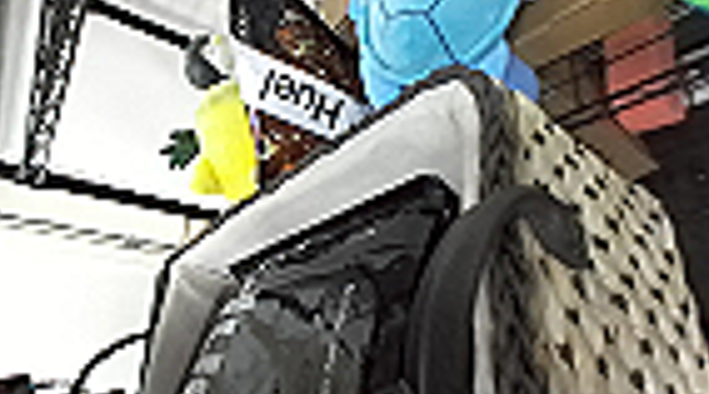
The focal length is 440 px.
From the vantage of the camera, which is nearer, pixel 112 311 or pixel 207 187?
pixel 207 187

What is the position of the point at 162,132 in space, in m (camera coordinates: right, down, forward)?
(-0.554, -0.187, 1.239)

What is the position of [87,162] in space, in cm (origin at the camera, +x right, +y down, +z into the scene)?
(-86.3, -11.3, 138.0)

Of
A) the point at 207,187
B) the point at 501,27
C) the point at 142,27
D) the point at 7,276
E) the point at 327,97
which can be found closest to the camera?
the point at 501,27

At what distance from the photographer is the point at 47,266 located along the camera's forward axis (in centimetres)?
241.5

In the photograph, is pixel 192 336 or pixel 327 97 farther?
pixel 327 97

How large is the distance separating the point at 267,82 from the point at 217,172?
0.185 m

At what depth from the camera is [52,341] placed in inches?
94.92

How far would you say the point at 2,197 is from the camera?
2.094 metres

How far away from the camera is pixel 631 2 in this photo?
384 mm

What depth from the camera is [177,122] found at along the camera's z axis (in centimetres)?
118.8

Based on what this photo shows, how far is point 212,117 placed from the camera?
1.995 feet

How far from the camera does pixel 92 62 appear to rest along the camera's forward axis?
94.3 cm

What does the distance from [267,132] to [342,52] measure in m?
0.142

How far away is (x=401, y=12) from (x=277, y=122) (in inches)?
7.66

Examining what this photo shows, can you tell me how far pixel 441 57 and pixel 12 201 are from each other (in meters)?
2.537

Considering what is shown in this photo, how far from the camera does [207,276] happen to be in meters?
0.428

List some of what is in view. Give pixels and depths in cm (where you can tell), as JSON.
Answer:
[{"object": "basket", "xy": [596, 286]}, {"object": "blue plush", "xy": [436, 12], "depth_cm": 38.4}]
